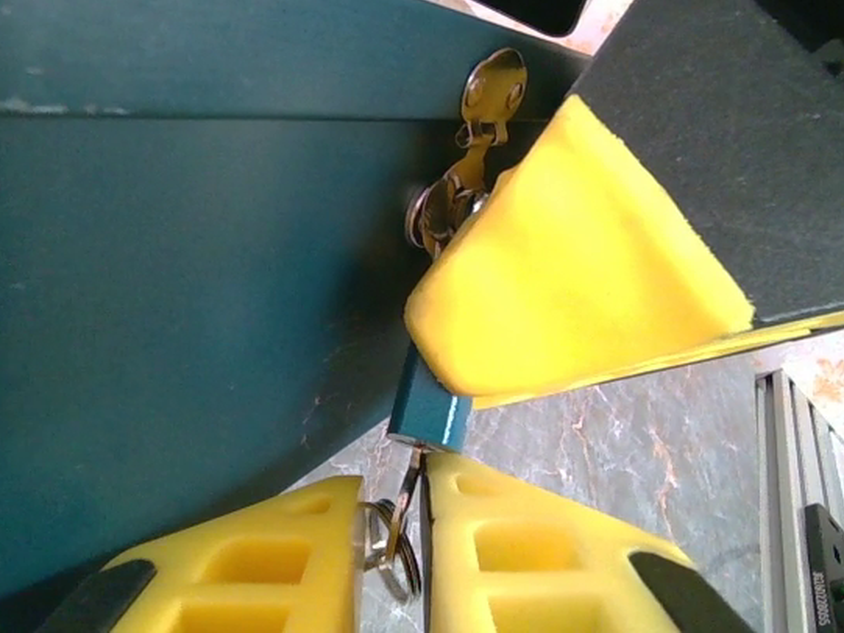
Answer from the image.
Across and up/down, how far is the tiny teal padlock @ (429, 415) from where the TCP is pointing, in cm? 0.5 cm to the right and 1.7 cm up
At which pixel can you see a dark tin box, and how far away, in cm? (127, 275), 5.3 cm
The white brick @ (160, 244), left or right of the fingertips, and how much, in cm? No white brick in view
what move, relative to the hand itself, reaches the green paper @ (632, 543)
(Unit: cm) No green paper in view
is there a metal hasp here Yep
